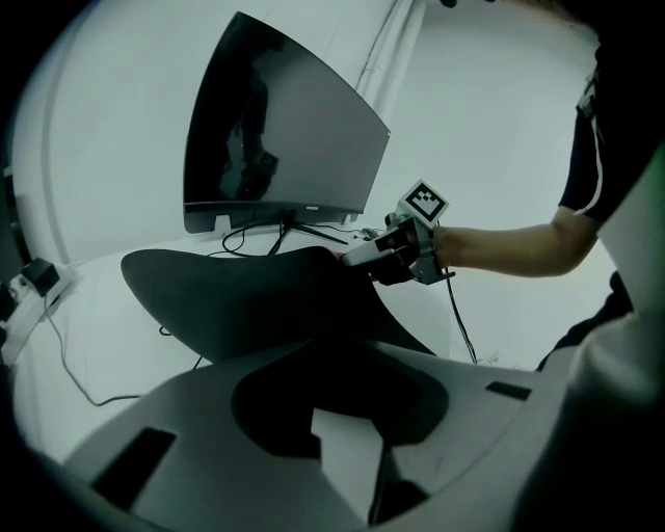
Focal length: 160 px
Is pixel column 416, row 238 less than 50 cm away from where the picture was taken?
yes
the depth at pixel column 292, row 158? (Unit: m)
about 0.308 m
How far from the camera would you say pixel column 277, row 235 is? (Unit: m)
about 0.463 m
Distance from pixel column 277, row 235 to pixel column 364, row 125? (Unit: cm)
about 44.4 cm
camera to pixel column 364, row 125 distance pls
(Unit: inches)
about 15.5 in
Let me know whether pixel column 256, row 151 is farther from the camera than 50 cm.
no
